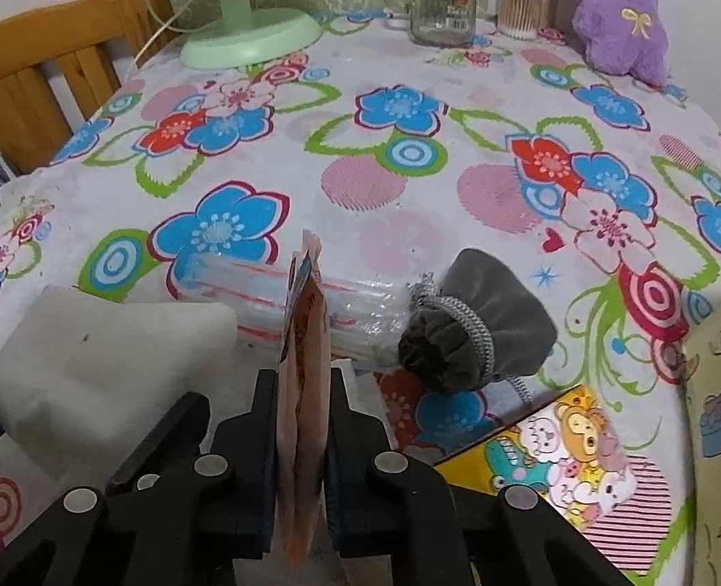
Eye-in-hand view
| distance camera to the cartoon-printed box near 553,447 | 129 mm |
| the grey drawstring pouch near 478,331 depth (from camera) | 146 mm |
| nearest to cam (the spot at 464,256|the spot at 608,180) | the spot at 464,256 |
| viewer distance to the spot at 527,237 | 224 mm |
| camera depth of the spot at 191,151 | 287 mm |
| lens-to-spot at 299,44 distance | 399 mm |
